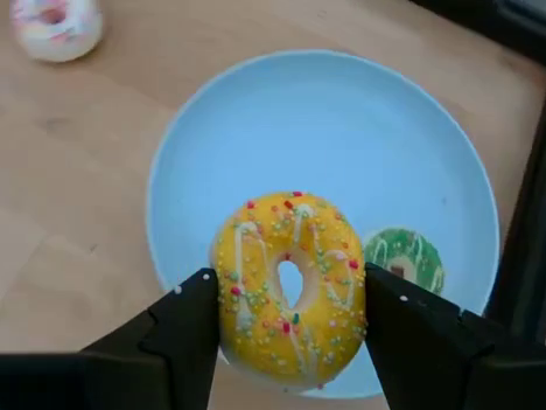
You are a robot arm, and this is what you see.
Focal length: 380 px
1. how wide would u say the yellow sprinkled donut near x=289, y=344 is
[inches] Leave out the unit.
1.4
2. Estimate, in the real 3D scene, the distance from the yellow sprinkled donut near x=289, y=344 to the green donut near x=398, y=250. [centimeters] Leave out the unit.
12.2
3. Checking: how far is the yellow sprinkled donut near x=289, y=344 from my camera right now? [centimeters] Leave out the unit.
8.2
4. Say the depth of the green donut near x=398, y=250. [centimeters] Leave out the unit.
18.7
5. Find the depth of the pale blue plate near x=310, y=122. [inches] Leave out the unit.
8.2
